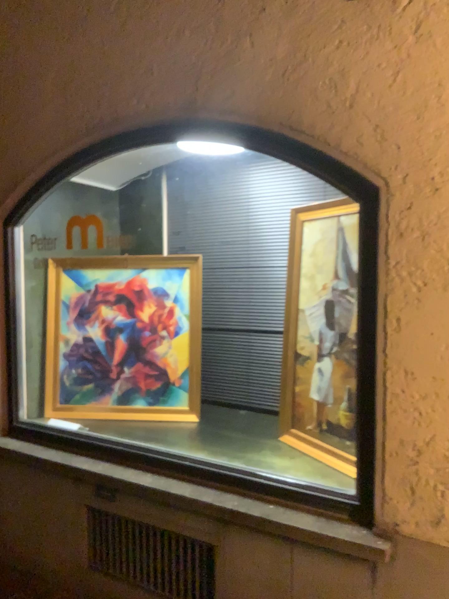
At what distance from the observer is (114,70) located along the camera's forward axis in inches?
84.3

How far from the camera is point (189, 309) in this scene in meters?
2.95

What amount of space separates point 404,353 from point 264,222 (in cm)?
145

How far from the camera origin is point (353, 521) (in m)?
1.72

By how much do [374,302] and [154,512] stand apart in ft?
4.18

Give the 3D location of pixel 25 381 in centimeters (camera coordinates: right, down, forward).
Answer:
(-105, 47, 269)

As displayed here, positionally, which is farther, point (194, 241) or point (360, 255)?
point (194, 241)

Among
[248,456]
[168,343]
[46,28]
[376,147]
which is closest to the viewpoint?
[376,147]

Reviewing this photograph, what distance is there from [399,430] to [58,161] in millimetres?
1837

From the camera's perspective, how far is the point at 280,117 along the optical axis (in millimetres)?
1769

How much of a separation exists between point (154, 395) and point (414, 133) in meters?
1.91

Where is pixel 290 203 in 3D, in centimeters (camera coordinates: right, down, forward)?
(36, -49, 275)

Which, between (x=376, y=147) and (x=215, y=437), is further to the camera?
(x=215, y=437)

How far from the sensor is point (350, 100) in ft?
5.37

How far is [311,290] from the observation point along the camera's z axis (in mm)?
2305

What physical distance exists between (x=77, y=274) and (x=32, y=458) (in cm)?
100

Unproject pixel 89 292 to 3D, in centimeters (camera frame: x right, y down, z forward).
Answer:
(-77, 0, 287)

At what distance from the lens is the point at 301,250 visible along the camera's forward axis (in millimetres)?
2381

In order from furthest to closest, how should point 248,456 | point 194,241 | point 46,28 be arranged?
point 194,241
point 46,28
point 248,456

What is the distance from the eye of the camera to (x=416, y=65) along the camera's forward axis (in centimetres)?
153

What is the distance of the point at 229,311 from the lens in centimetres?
303

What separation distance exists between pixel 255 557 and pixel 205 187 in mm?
2035

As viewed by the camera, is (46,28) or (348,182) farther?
(46,28)
